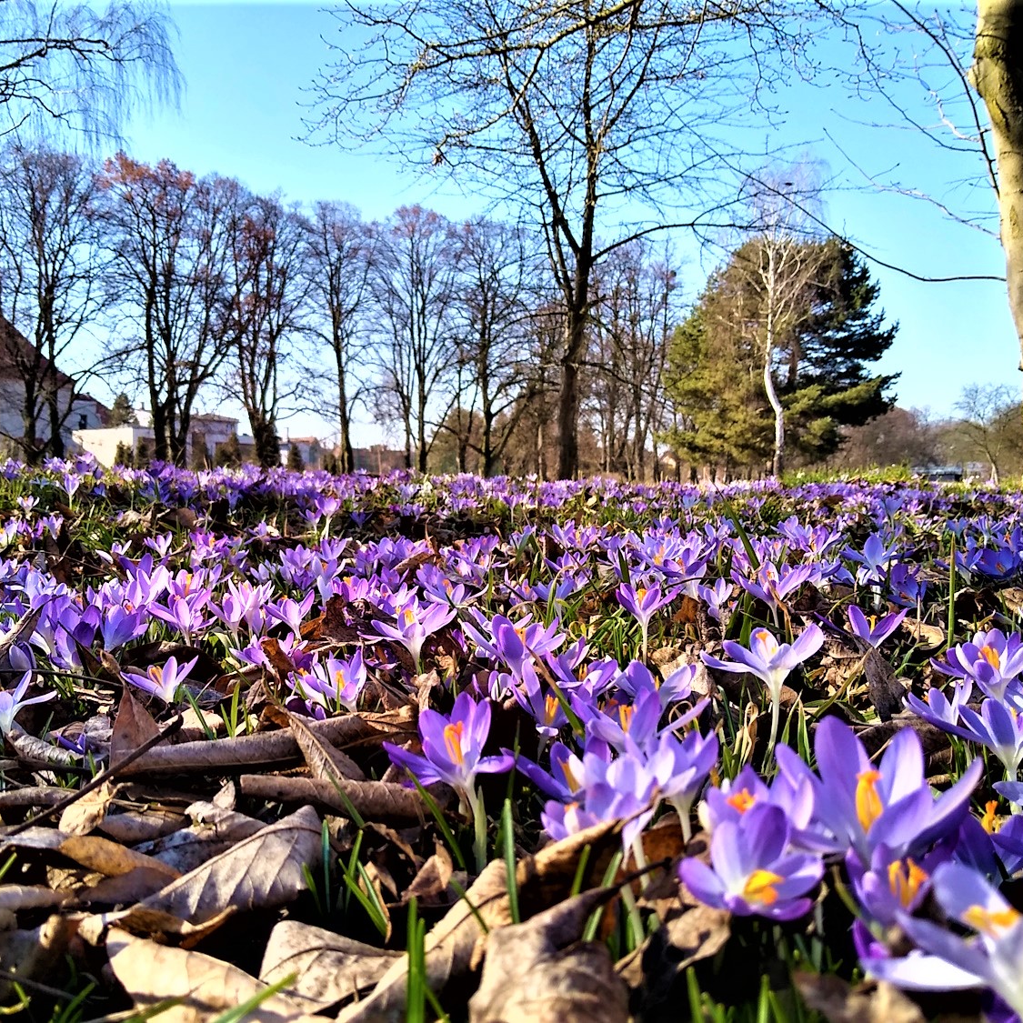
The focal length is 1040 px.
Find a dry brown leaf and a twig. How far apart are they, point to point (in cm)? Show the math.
Dry brown leaf: pixel (251, 748), depth ≈ 42.1 cm
Twig: pixel (102, 776), depth ≈ 39.8 cm
Difference across the image ≈ 5.4 cm
Depth difference = 42.1 - 39.8 = 2.3 cm
Total distance = √(difference across the image² + depth difference²) = √(5.4² + 2.3²) = 5.9 cm
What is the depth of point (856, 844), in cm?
36.8
